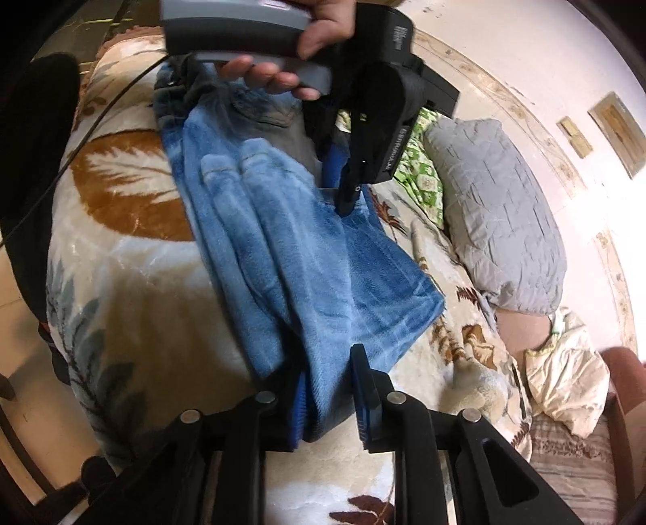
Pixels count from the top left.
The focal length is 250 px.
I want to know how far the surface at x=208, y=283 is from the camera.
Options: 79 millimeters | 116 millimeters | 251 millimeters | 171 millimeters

116 millimeters

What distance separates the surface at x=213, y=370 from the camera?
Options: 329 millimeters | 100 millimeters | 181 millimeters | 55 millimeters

100 millimeters

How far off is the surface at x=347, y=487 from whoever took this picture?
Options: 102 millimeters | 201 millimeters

102 millimeters

